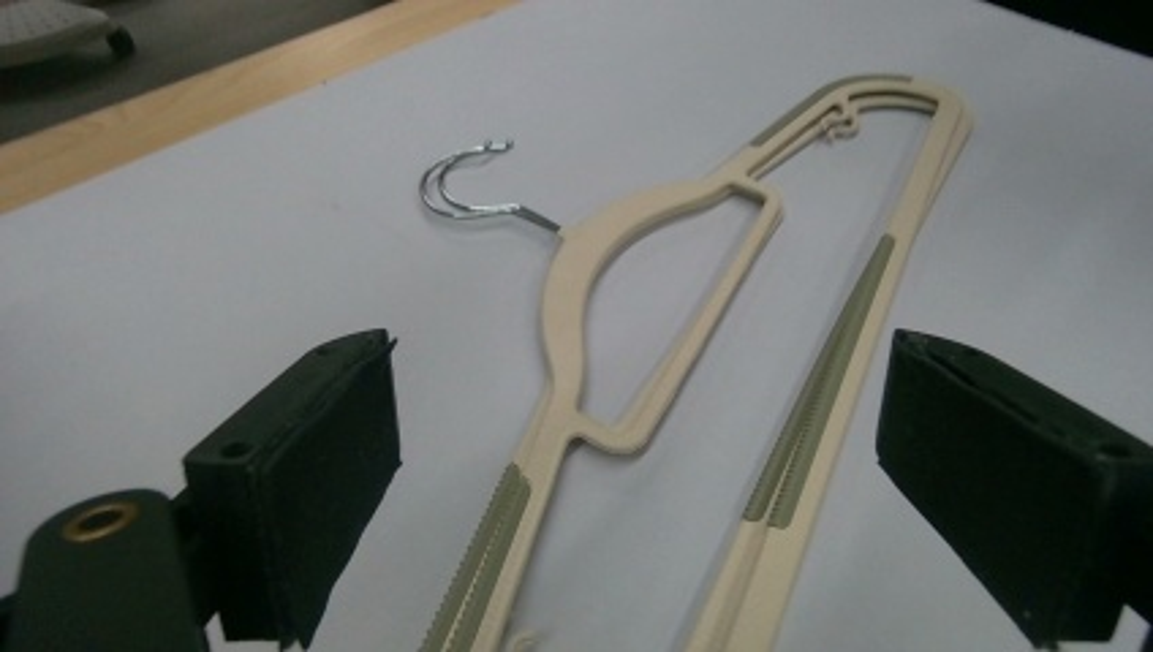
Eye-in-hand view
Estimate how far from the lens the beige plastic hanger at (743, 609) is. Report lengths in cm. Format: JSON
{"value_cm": 17.1}
